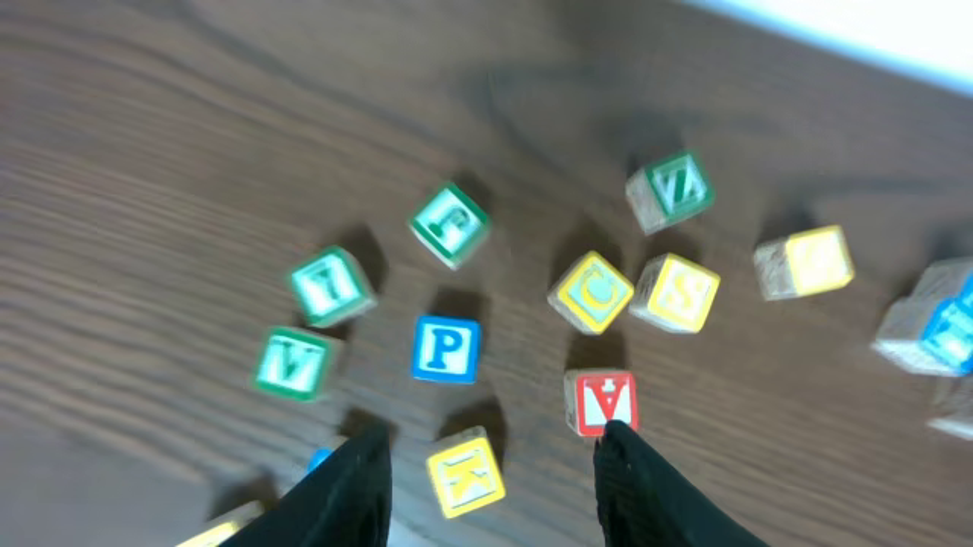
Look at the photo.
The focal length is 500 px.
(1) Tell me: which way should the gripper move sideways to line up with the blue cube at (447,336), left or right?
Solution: left
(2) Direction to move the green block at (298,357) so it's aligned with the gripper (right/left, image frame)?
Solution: right
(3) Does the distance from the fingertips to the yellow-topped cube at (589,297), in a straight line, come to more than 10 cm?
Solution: yes
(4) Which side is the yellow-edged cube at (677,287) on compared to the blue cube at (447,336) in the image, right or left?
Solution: right
